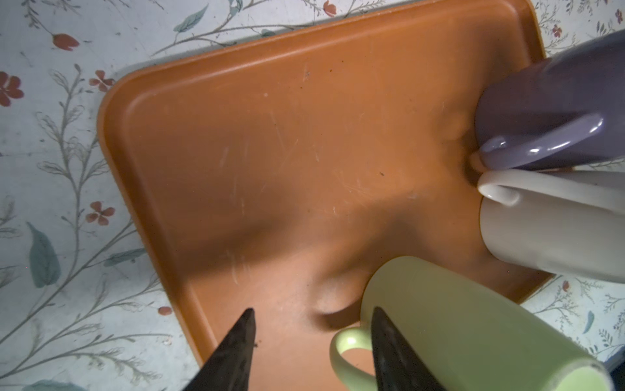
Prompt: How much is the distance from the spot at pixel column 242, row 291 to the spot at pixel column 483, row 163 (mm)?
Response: ~213 mm

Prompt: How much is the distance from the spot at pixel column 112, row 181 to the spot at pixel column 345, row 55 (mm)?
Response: ~181 mm

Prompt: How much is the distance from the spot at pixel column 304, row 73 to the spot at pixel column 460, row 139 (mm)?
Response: ~153 mm

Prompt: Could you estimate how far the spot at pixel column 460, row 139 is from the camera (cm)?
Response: ~20.4 cm

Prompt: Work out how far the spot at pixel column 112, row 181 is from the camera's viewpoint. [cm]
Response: ~13.5 cm

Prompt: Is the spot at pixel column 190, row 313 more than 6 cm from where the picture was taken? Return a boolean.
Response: true

